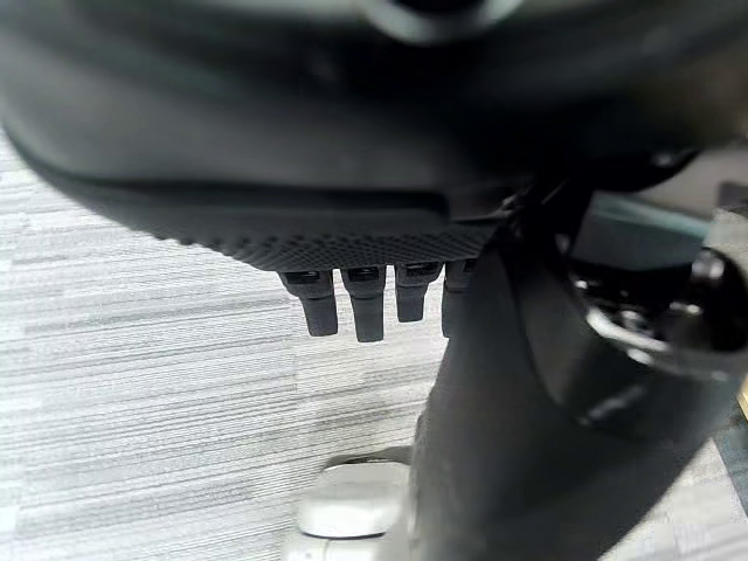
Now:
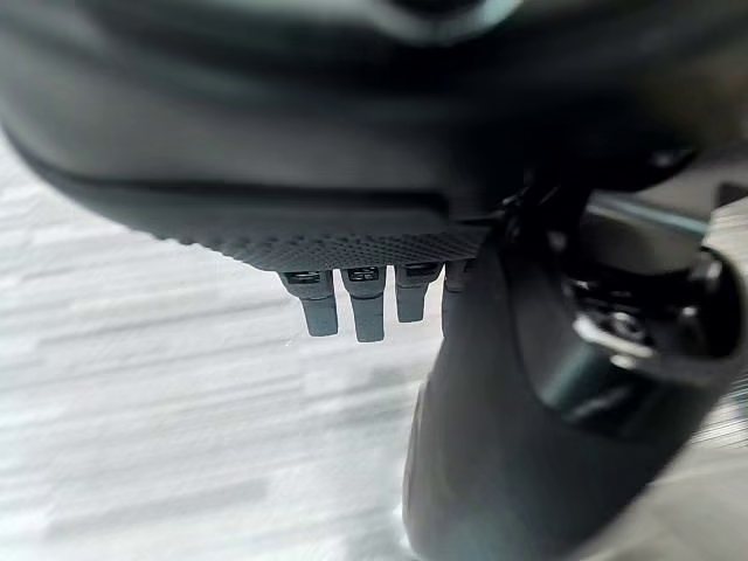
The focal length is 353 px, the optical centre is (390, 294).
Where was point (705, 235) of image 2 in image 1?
on the gripper
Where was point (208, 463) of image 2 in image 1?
[193, 460]
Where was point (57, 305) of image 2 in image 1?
[48, 292]
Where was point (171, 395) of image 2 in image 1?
[159, 389]
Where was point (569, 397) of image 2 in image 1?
on the gripper
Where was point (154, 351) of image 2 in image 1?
[146, 343]
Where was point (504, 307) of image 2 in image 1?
on the gripper
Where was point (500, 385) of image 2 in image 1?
on the gripper
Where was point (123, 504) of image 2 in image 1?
[100, 500]
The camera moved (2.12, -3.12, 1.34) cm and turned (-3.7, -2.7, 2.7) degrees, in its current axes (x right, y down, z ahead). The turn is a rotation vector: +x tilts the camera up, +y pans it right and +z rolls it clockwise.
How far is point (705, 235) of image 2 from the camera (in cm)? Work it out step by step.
In image 1: it moves with the camera, so can't triangulate
Depth by eye ≈ 5.5 cm
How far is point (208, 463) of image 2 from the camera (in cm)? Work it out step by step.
In image 1: (193, 460)
Lens distortion: small
Without the rotation = (193, 460) rotated by (3.7, 2.7, -2.7) degrees = (226, 438)
Parallax in y = 438 - 463 = -25 px
Pixels from centre = 438 - 294 = 144 px
Depth = (focal length × move down - pixels from centre × move ahead) / parallax = (353 × (-3.12) - 144 × 1.34) / (-25) = (-1101.36 - 192.96) / (-25) = -1294.32 / (-25) = 51.8 cm
